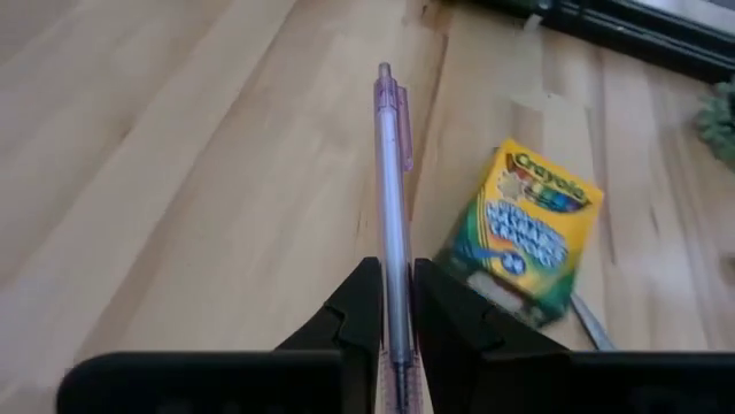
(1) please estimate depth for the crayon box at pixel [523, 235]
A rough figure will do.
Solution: 218 mm
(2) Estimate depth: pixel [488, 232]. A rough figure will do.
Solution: 214 mm
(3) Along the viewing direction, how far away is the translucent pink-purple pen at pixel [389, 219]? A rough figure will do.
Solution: 120 mm
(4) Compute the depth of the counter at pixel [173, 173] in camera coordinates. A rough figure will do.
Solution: 222 mm
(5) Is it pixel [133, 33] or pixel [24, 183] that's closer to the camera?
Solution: pixel [24, 183]
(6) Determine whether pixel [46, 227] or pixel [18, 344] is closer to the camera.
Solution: pixel [18, 344]
